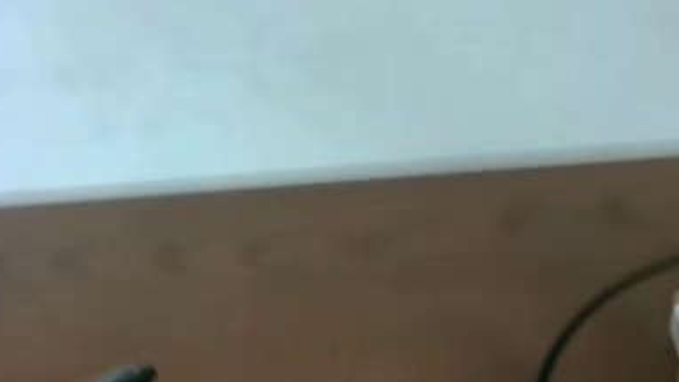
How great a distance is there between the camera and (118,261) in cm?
58.4

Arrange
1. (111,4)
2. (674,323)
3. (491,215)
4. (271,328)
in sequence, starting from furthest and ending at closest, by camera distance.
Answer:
(111,4), (491,215), (271,328), (674,323)

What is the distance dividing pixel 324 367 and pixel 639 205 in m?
0.298

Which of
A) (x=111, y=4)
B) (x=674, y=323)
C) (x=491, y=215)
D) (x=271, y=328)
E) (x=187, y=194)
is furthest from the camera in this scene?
(x=187, y=194)

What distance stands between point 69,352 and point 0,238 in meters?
0.237

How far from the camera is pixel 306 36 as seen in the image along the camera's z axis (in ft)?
1.742

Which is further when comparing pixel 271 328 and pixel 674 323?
pixel 271 328

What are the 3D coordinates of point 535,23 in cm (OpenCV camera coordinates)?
(17.1, -14.6, 48.0)

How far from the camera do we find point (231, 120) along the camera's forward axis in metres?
0.606

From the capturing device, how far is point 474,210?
0.514m

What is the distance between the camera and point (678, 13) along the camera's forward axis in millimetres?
449

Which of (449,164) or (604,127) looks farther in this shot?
(449,164)

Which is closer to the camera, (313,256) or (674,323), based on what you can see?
(674,323)

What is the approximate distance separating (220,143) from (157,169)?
8.9 centimetres

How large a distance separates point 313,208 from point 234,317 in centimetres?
14.0

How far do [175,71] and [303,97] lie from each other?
12.5 cm

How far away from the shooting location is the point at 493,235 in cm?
48.2

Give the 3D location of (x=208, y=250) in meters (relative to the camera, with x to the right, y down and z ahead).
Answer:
(-0.122, 0.057, 0.564)

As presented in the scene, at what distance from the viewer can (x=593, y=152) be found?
538 millimetres

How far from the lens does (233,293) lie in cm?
50.7

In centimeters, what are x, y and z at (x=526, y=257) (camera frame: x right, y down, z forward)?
(15.4, 5.5, 45.1)

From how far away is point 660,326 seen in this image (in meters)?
0.367

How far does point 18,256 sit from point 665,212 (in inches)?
24.91
